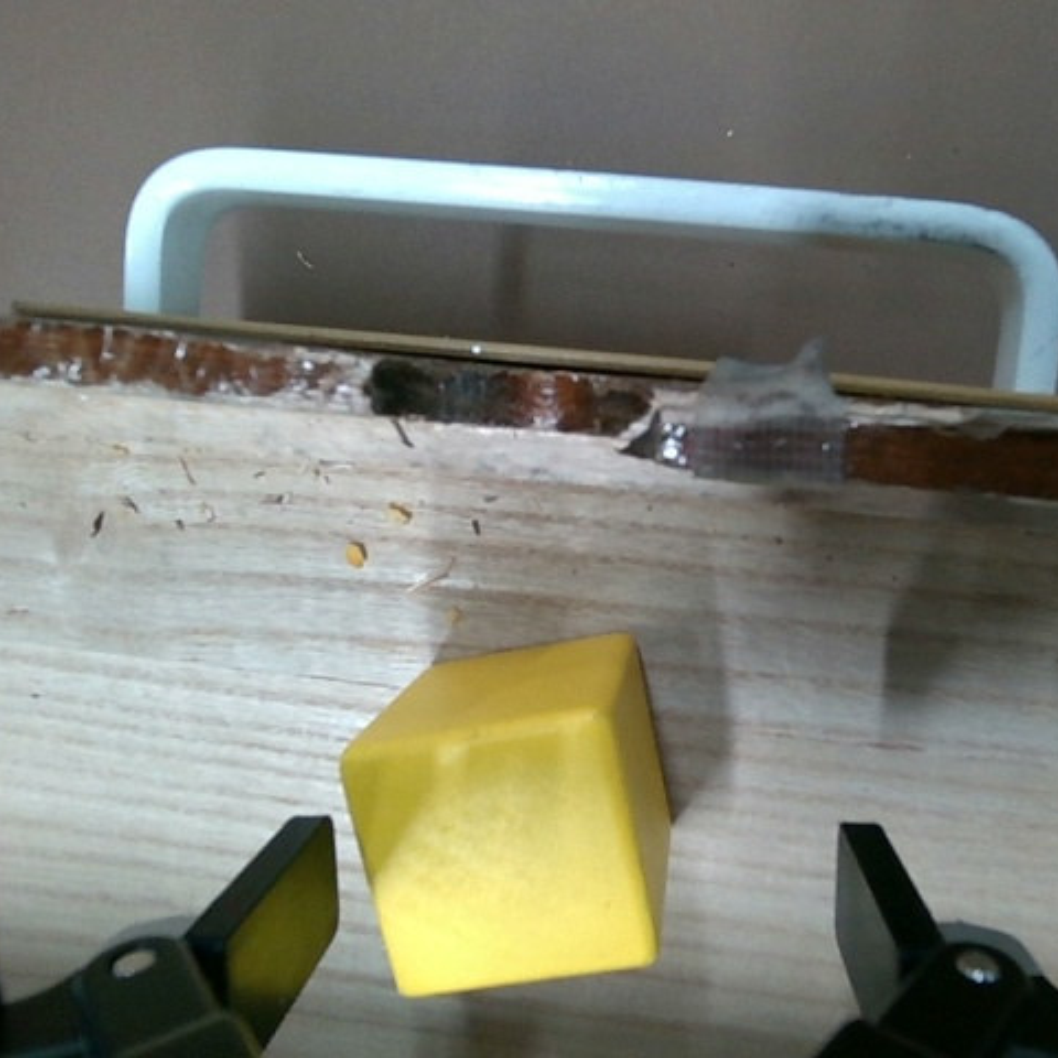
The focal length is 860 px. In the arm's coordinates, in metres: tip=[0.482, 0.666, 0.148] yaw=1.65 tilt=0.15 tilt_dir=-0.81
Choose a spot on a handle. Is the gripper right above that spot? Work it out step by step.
Handle: pixel (580, 195)
Spot straight below the gripper: (595, 842)
Gap right in the picture ≈ -0.001 m
Gap up in the picture ≈ 0.118 m
Picture right, in the arm's axes = (cos(yaw), sin(yaw)) = (cos(1.65), sin(1.65)) = (-0.079, 0.997)
Picture up, in the arm's axes = (-sin(yaw), cos(yaw)) = (-0.997, -0.079)
Move = gap right * picture right + gap up * picture up = -0.001 * (-0.079, 0.997) + 0.118 * (-0.997, -0.079) = (-0.118, -0.010) m
New position = tip + move = (0.482, 0.666) + (-0.118, -0.010) = (0.364, 0.656) m
Distance to move = sqrt((-0.118)^2 + (-0.010)^2) = 0.118 m
Lined up (within 0.02 m)? 0.118 >= 0.02, so no
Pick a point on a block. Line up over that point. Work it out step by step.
Block: pixel (512, 818)
Spot straight below the gripper: (595, 842)
Gap right in the picture ≈ -0.012 m
Gap up in the picture ≈ 0.014 m
Picture right, in the arm's axes = (cos(yaw), sin(yaw)) = (cos(1.65), sin(1.65)) = (-0.079, 0.997)
Picture up, in the arm's axes = (-sin(yaw), cos(yaw)) = (-0.997, -0.079)
Move = gap right * picture right + gap up * picture up = -0.012 * (-0.079, 0.997) + 0.014 * (-0.997, -0.079) = (-0.013, -0.013) m
New position = tip + move = (0.482, 0.666) + (-0.013, -0.013) = (0.469, 0.653) m
Distance to move = sqrt((-0.013)^2 + (-0.013)^2) = 0.018 m
Lined up before moving (within 0.02 m)? 0.018 < 0.02, so yes
